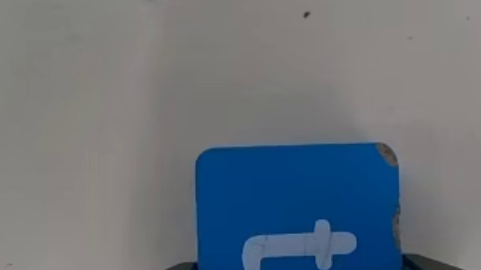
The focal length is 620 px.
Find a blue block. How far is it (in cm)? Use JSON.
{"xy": [297, 220], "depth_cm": 9.3}
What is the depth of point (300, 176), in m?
0.09
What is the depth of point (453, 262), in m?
0.11
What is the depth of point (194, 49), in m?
0.11
